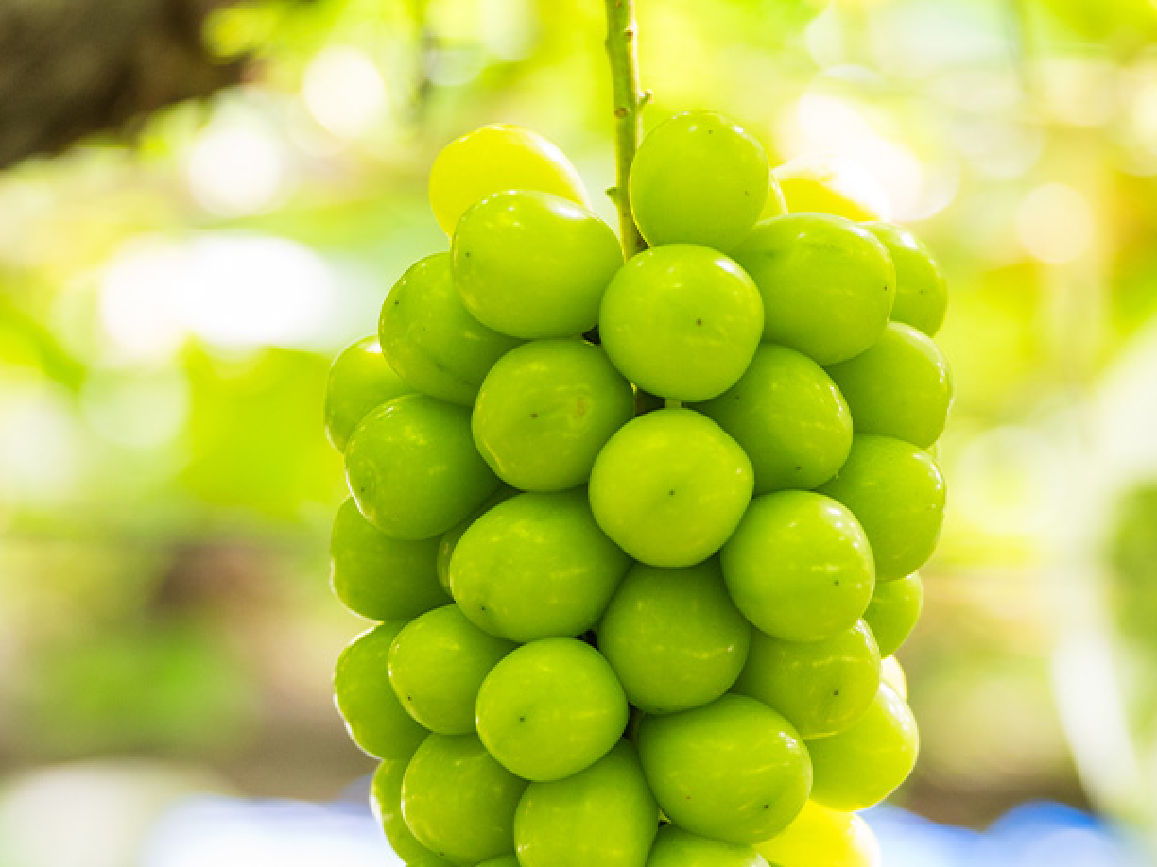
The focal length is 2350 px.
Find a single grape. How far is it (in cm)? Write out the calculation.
Pixel: (535, 567)
Opposite edges: (450, 584), (622, 552)
Apparent span = √((622 - 450)² + (584 - 552)²) = 175 px
Real span ≈ 3.0 cm
Distance = focal length · real span / apparent span = 2350 · 3.0 / 175 = 40.3 cm
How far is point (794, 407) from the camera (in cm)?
40.5
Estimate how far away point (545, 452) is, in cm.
40.0
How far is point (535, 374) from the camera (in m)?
0.399
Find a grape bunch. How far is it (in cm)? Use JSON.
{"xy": [638, 611], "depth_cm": 40.8}
